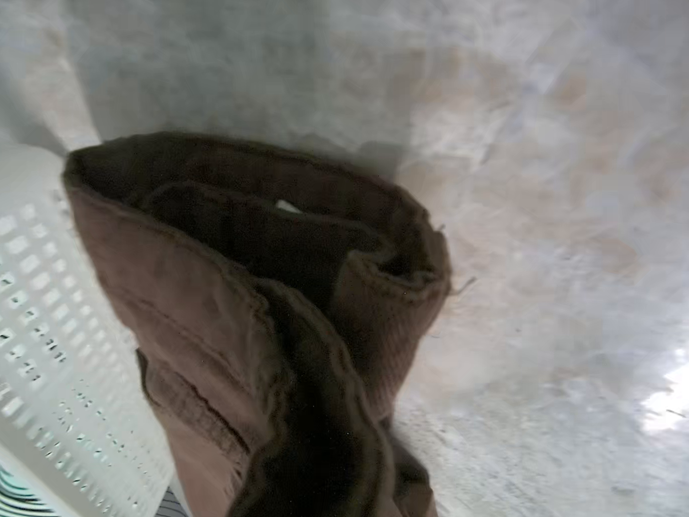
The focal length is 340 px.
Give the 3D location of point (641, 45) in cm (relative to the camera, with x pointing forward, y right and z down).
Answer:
(7.3, 5.8, -3.9)

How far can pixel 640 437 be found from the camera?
12.0 cm

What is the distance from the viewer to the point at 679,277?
0.092m

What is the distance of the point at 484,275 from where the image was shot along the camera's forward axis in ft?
0.370

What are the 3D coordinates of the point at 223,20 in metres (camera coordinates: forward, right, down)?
(0.104, -0.038, -0.070)

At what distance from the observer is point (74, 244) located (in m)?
0.179

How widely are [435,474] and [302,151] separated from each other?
168 mm

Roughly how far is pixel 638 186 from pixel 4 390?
0.250m

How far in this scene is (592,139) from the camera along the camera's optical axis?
8.4 cm

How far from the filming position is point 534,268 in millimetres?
105

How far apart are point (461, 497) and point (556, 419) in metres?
0.084

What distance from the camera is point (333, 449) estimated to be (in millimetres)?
74

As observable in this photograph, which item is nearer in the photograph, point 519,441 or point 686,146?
point 686,146

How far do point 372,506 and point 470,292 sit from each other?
72 millimetres

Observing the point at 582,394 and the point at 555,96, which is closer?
the point at 555,96

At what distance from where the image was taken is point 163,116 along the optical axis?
13.4 centimetres

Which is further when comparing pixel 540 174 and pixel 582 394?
pixel 582 394

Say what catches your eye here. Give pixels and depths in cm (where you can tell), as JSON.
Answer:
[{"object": "trousers", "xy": [285, 331]}, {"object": "table", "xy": [546, 174], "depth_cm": 9.2}]
